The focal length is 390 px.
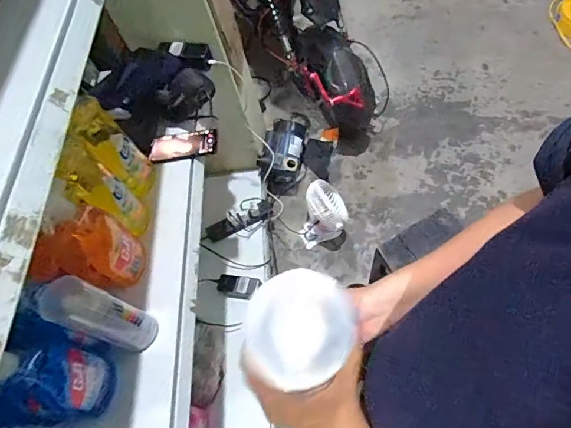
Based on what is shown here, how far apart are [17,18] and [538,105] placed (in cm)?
176.1

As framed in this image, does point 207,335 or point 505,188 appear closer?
point 207,335

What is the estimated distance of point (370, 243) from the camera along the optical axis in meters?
1.395

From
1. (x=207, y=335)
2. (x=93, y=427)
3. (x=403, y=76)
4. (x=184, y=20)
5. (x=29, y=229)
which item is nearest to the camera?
(x=29, y=229)

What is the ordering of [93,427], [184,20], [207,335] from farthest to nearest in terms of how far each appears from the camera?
1. [207,335]
2. [184,20]
3. [93,427]

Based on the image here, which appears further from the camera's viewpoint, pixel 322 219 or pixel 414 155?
pixel 414 155

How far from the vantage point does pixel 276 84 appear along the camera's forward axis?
185.7cm

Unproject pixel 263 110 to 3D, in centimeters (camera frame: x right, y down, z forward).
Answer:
(-8.8, -43.5, 167.2)

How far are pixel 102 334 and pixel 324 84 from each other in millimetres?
1052

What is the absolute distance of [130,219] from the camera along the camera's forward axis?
785 millimetres

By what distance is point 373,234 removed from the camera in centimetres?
140.9

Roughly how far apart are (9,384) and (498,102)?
1809 millimetres

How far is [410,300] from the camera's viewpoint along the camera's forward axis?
36.4 cm

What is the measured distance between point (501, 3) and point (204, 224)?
1.903m

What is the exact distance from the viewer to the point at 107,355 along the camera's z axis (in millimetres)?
671

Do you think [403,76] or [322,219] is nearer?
[322,219]

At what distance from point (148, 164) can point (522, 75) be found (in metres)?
1.657

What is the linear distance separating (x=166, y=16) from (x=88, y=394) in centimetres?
83.1

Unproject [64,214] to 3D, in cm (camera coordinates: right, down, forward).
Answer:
(-32.4, 0.0, 61.5)

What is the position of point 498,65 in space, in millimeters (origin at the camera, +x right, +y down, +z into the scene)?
(992, -690, 1747)

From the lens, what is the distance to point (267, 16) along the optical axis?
4.585 feet

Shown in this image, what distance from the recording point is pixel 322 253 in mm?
1394

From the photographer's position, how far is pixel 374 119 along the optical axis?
161.6 centimetres
